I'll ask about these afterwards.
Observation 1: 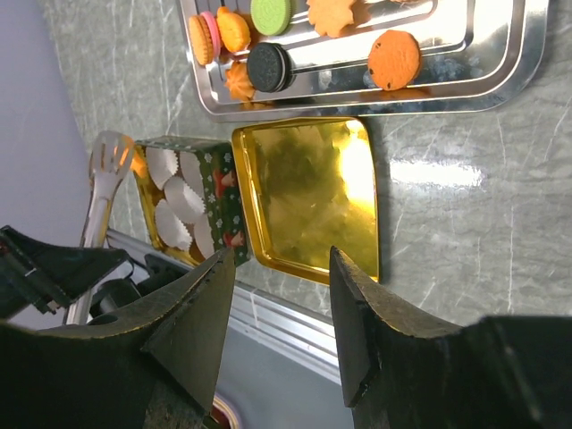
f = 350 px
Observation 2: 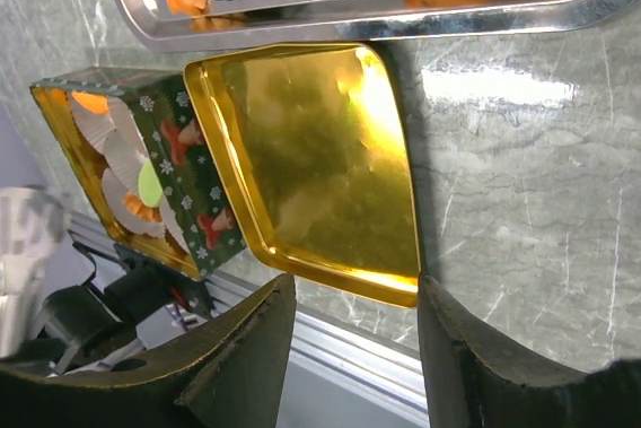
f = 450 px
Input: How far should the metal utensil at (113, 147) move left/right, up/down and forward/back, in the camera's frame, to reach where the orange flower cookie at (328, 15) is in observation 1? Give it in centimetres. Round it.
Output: Right by 23 centimetres, up by 9 centimetres, back by 10 centimetres.
